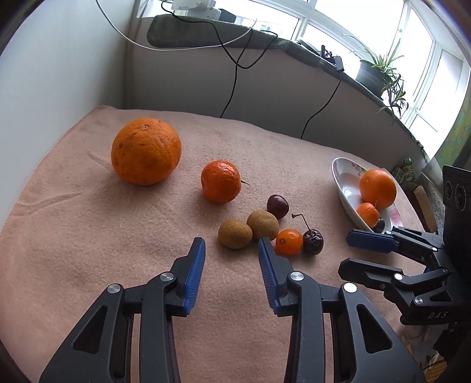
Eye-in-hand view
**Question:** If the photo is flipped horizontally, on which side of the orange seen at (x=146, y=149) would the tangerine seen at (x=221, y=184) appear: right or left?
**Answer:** left

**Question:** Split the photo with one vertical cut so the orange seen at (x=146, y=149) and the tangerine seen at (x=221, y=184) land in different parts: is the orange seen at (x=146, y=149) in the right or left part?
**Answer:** left

